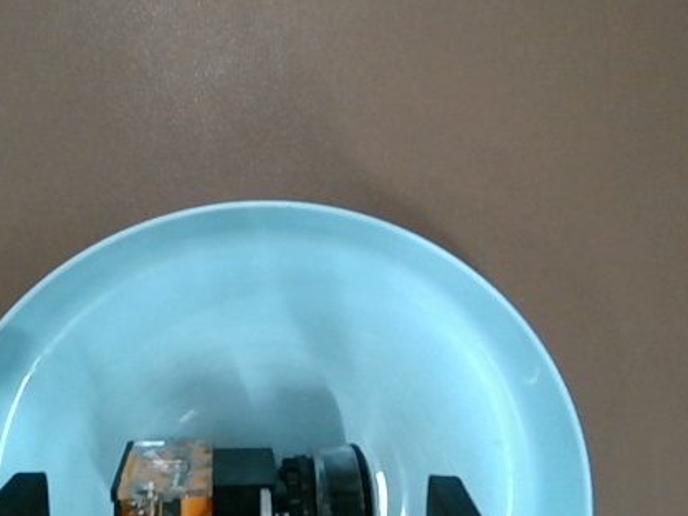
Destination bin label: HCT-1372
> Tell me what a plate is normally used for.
Serving or holding food.
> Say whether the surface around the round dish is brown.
Yes, it is brown.
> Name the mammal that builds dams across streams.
The beaver.
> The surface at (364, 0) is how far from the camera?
~19.1 centimetres
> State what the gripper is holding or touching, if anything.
The gripper doesn't appear to be holding anything, as there are gaps between its jaws and the part between them.
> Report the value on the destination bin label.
The destination bin label reads HCT-1372.
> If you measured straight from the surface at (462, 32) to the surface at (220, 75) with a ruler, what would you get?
~7.3 centimetres
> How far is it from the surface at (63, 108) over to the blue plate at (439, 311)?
~12.4 centimetres
